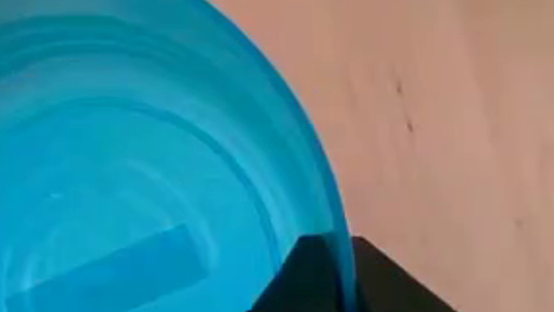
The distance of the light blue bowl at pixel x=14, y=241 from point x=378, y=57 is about 15.1cm.
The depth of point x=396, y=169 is 22.1cm.
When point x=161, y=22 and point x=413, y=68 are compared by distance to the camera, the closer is point x=161, y=22.
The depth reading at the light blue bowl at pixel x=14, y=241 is 14.1cm.
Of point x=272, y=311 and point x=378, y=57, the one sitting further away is point x=378, y=57.
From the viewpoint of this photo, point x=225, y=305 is 13.7cm away.
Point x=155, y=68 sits 13.3cm from the camera.
